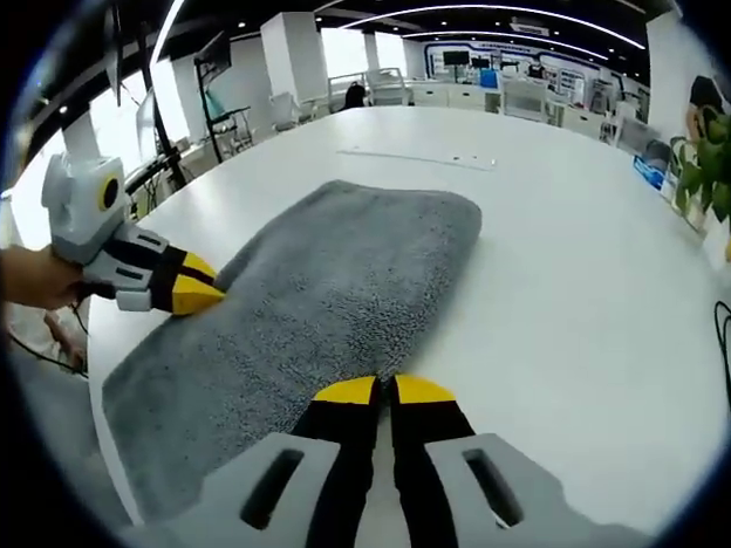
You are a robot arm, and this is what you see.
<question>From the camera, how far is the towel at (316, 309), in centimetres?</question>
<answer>Estimated at 14.8 cm.</answer>
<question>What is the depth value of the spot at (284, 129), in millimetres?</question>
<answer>2769 mm.</answer>
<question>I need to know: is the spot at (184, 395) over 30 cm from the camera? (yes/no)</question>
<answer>No</answer>
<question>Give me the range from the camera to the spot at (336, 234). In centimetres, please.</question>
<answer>Its depth is about 19.7 cm.</answer>
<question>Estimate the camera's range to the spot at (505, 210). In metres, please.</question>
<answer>The spot at (505, 210) sits about 0.225 m away.</answer>
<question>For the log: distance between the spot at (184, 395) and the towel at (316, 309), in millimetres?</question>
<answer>It's about 112 mm.</answer>
